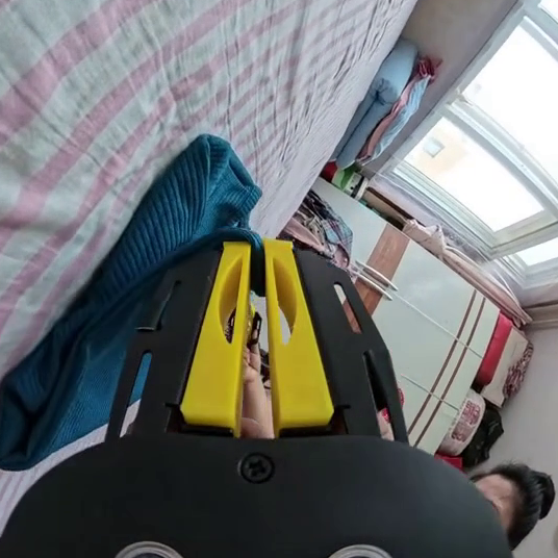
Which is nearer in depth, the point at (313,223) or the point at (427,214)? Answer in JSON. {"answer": "point at (313,223)"}
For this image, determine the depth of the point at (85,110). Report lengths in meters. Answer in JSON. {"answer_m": 0.10}
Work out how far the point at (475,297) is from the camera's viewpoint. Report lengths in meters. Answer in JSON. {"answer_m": 2.53}
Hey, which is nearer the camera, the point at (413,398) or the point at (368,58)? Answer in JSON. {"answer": "point at (368,58)"}
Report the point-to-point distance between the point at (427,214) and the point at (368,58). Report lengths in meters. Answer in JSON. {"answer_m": 2.40}
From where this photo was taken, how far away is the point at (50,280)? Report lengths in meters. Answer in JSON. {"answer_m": 0.15}
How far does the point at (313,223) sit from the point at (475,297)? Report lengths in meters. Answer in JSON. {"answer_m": 1.84}
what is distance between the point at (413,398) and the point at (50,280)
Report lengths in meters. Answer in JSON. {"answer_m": 2.65}
